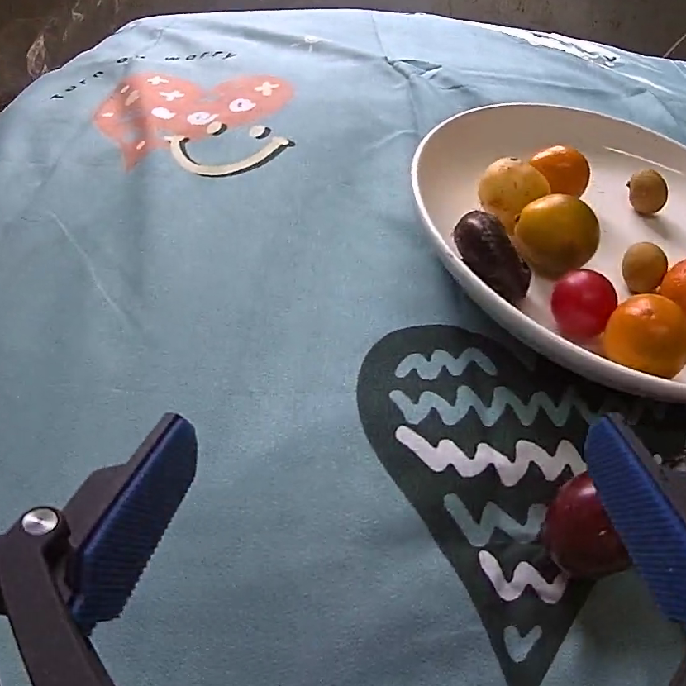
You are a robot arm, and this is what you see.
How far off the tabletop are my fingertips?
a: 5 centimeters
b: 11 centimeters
a
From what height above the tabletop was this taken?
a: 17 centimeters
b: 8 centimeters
a
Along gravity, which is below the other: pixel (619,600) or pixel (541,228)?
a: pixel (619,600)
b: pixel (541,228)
a
